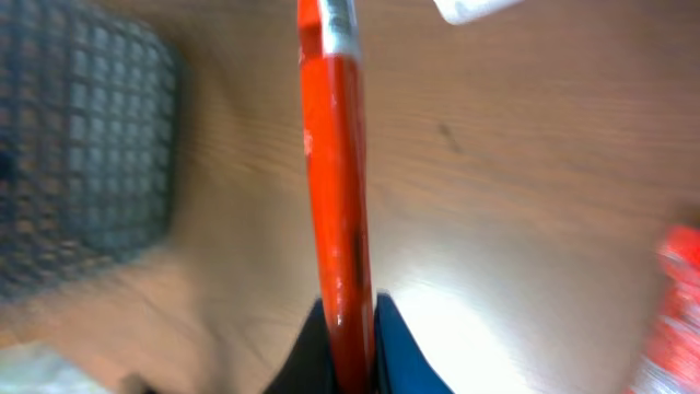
Operator: what depth is the point at x=271, y=48 at
Robot: 46.0cm
Operator: Does the point at x=408, y=114 appear deeper in the image than the point at x=524, y=47? Write 1 for yes and 0 for no.
Robot: 1
Operator: How far does the point at x=24, y=32 lie from the point of view of this shot?
Robot: 35.0cm
Operator: Looking at this photo, is the point at x=114, y=62 or the point at x=695, y=131 farther from where the picture was taken?
Robot: The point at x=114, y=62
Operator: Let me know the depth of the point at x=18, y=189.
Robot: 36.2cm
Operator: What distance is there between the point at x=18, y=189 and the point at x=271, y=48?
Robot: 31.9cm
Operator: Next, the distance between the point at x=408, y=114 and the point at x=114, y=62.
Robot: 36.0cm
Operator: Work out how far the point at x=24, y=32 is from the point at x=524, y=47.
Robot: 48.2cm
